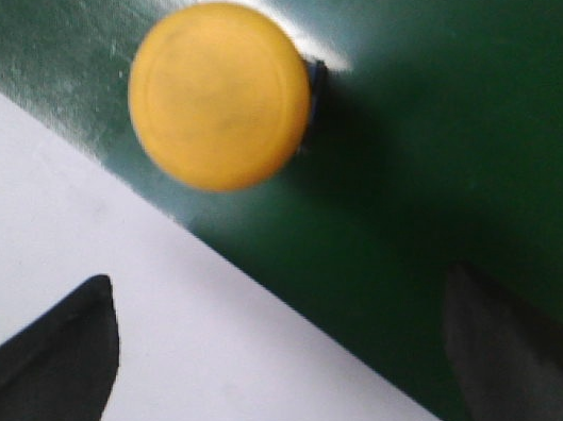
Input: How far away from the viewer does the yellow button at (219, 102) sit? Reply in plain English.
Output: From the viewpoint of this photo, the yellow button at (219, 102) is 0.102 m away.
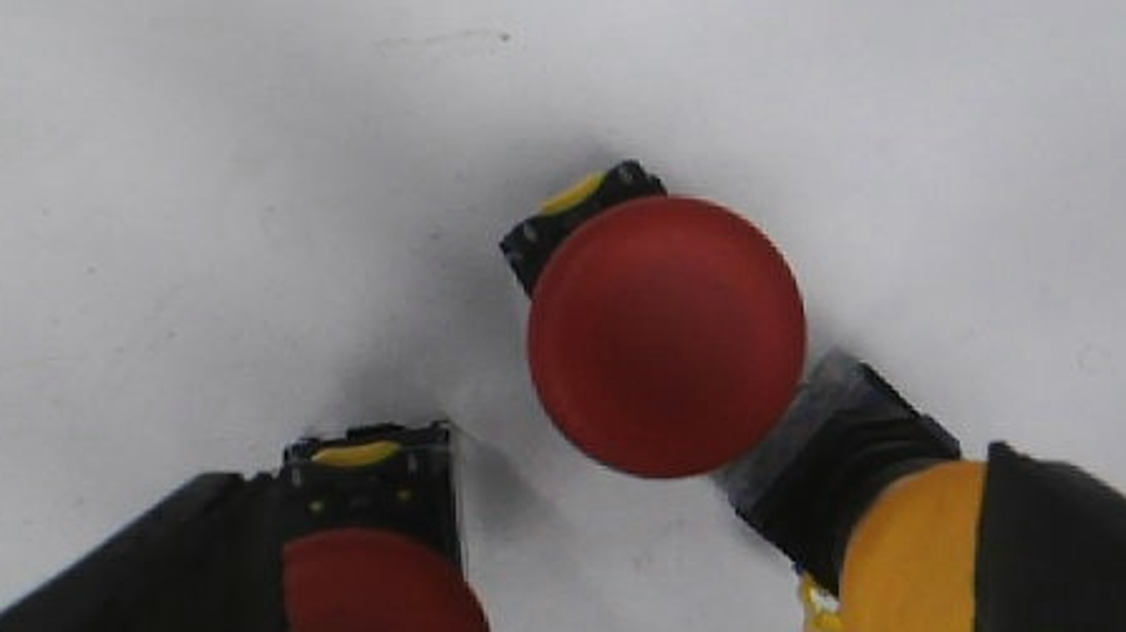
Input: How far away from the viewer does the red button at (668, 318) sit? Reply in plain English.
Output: From the viewpoint of this photo, the red button at (668, 318) is 0.169 m away.
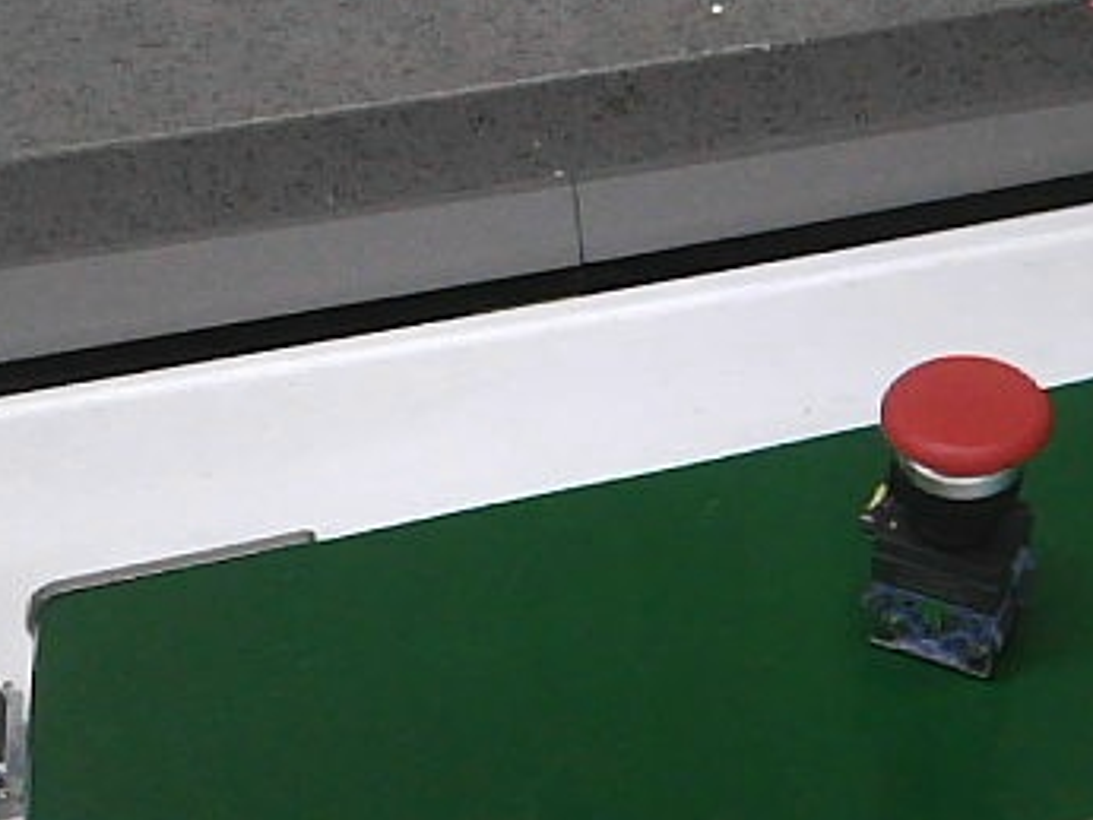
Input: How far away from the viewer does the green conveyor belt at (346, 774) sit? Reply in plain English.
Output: From the viewpoint of this photo, the green conveyor belt at (346, 774) is 0.384 m away.
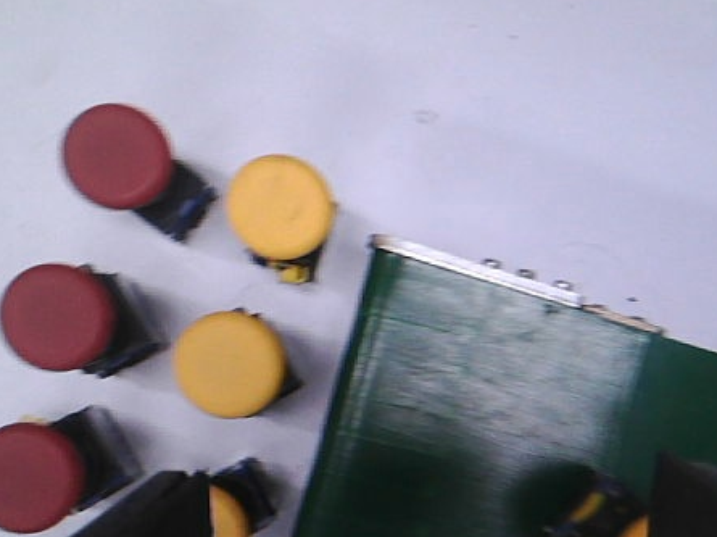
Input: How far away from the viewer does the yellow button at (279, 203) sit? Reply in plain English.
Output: From the viewpoint of this photo, the yellow button at (279, 203) is 0.281 m away.
